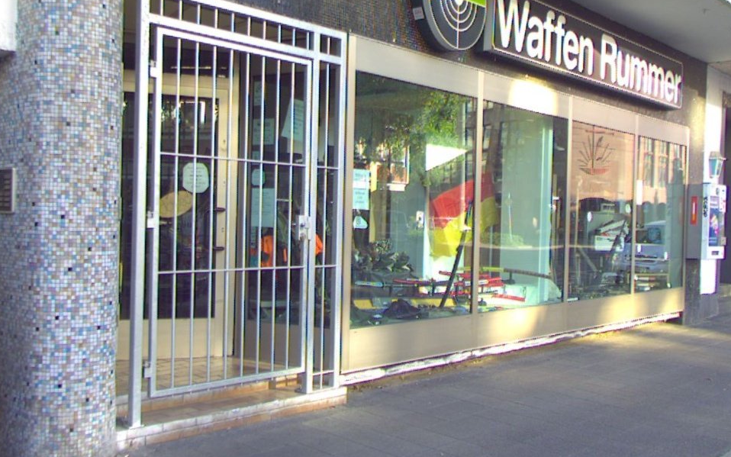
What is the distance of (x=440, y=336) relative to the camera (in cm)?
660

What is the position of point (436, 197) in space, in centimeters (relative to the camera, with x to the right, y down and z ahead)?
(72, -30, 791)

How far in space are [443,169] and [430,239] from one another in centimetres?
74

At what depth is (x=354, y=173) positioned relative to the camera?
18.7ft

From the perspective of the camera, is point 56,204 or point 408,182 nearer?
point 56,204

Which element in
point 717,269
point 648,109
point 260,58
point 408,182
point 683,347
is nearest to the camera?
point 260,58

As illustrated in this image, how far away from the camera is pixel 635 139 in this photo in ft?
39.0

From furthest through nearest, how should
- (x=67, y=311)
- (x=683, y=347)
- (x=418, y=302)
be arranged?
1. (x=683, y=347)
2. (x=418, y=302)
3. (x=67, y=311)

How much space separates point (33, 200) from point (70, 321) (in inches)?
25.8

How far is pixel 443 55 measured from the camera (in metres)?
6.59

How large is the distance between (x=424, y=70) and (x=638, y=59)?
3.93 m

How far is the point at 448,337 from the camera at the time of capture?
6681mm

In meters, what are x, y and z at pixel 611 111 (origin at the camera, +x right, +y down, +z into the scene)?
(2.82, -1.30, 9.08)

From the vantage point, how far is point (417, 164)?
805cm

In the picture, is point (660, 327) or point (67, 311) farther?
point (660, 327)

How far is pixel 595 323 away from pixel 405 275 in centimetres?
278

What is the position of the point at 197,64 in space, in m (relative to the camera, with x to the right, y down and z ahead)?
(-1.08, -1.01, 4.77)

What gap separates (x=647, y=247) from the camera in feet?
38.1

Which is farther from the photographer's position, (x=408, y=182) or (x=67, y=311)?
(x=408, y=182)

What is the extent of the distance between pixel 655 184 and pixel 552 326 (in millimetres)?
4321

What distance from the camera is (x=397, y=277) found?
7.33 meters

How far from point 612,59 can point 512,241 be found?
2.15 meters

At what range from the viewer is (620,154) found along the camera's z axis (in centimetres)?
1149
